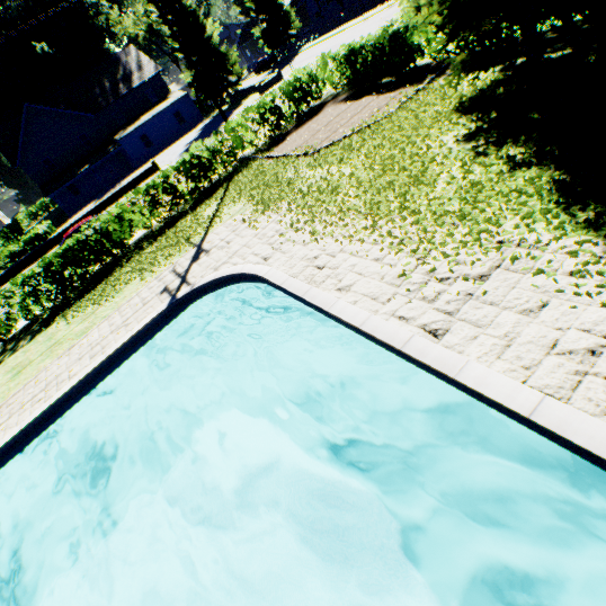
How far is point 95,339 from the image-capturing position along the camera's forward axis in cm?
1047

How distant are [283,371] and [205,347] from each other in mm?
2465

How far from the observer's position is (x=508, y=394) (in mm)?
3861

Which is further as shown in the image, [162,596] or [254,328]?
[254,328]

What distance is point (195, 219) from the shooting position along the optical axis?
1435cm

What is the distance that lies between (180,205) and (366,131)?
29.8 feet

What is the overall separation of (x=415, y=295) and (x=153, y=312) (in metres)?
7.13

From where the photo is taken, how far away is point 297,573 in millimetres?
6185

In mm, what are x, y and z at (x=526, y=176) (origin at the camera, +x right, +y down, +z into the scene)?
(3876, -2213, 6327)

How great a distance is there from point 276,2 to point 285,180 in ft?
175

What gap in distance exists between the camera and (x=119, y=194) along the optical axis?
94.8 feet

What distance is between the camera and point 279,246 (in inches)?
354

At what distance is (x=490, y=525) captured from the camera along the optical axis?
537cm

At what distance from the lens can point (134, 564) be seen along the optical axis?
797 centimetres

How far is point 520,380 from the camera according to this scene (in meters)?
3.95

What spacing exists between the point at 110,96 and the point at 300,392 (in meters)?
49.5

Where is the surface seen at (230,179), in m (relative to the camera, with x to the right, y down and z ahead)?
(-3.27, -5.54, 15.91)

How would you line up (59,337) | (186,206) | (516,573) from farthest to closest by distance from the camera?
(186,206)
(59,337)
(516,573)

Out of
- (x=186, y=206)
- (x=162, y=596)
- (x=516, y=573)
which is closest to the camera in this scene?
(x=516, y=573)

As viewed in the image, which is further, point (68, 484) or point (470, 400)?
point (68, 484)

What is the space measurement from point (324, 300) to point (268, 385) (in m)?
4.44

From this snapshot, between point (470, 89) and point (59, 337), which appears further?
point (59, 337)

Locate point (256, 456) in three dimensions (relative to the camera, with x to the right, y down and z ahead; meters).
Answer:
(-1.10, 3.56, 8.44)
